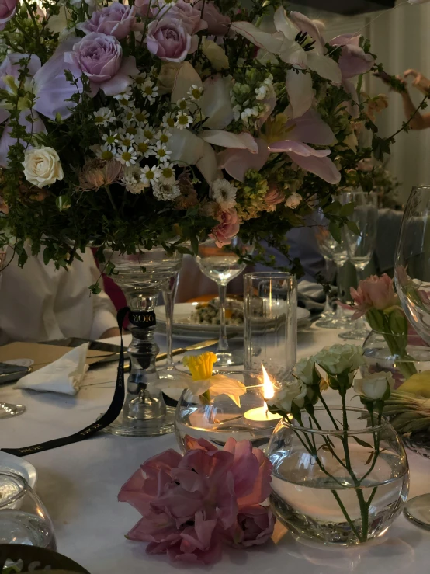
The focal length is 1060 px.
Determine whether the glass bowl with water at 337,476 is narrower than 0.2 meters.
yep
Who's farther from the camera here, the glass bowl with water at 337,476 or the white cloth napkin at 59,373?
the white cloth napkin
What's the spatial distance between the white cloth napkin at 59,373 and the white plate at 206,328? No need to be exact.
0.3 meters
